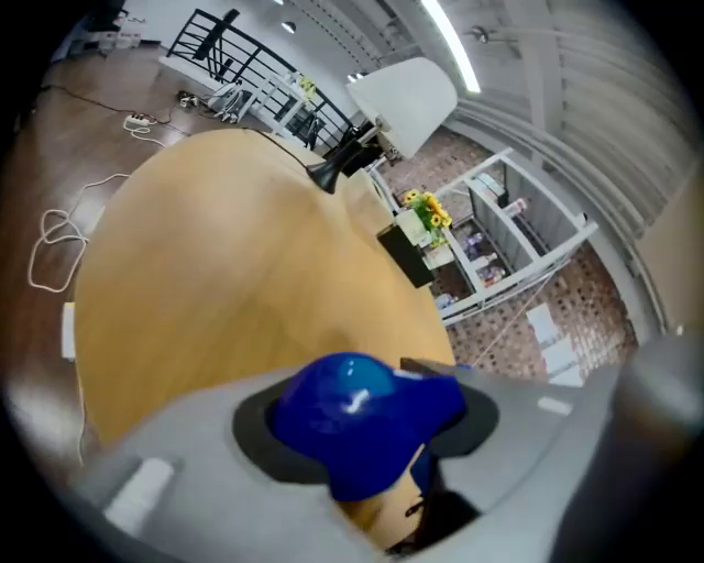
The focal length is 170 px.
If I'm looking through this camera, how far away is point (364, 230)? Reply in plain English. Measured from the camera, point (364, 230) is 45.8 cm away.
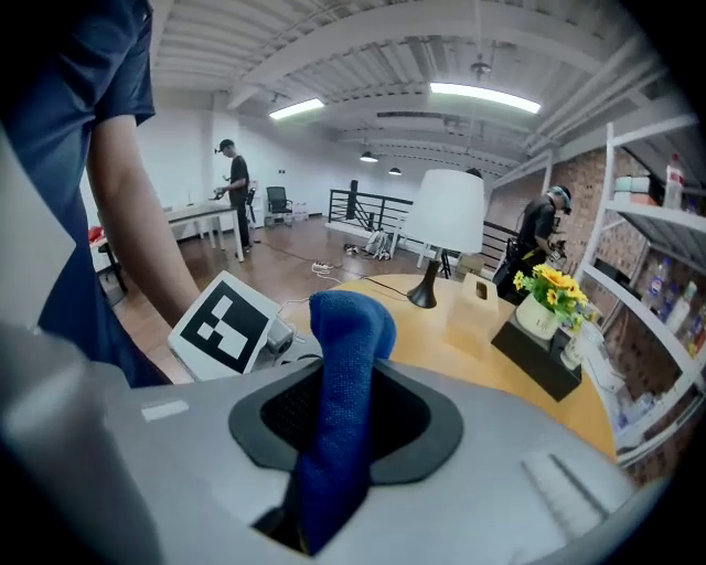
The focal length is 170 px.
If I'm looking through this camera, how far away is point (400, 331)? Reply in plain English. Measured from the camera, point (400, 331) is 38.0 cm away.
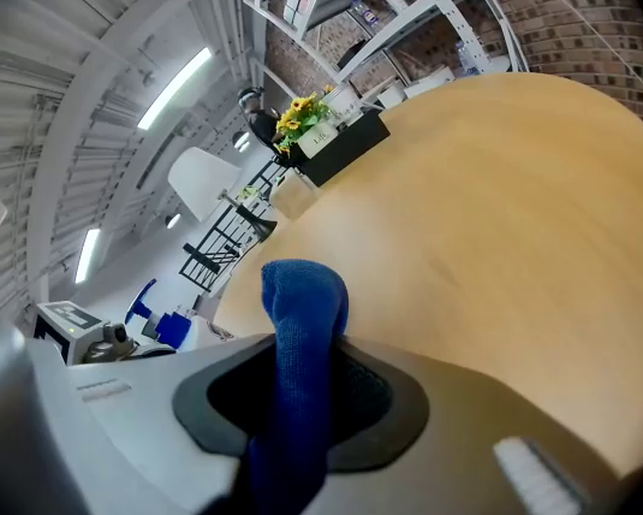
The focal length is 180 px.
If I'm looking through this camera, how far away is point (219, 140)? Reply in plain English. Measured from the camera, point (219, 140) is 344.4 cm away.
